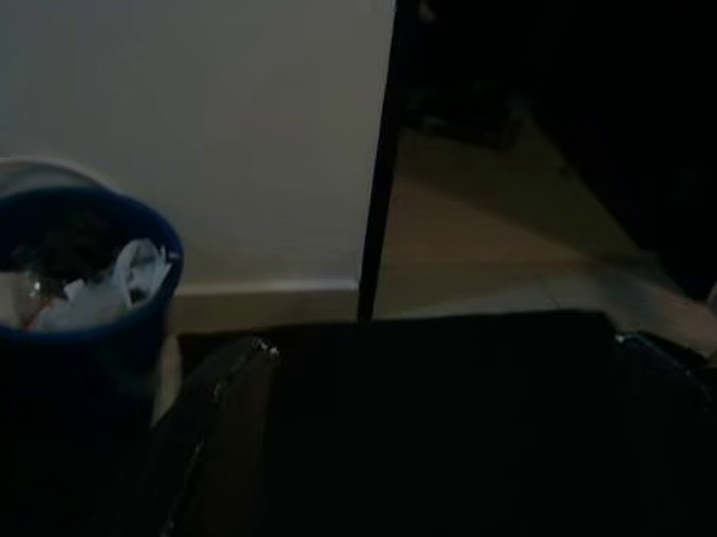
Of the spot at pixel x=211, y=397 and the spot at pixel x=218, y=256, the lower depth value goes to the spot at pixel x=211, y=397.
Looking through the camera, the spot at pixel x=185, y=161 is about 35.2 in away.
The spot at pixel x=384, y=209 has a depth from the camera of 39.4 in.
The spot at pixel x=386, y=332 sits 43.5 in from the camera.
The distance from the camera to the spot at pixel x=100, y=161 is 34.5 in.
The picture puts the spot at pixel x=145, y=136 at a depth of 34.0 in.
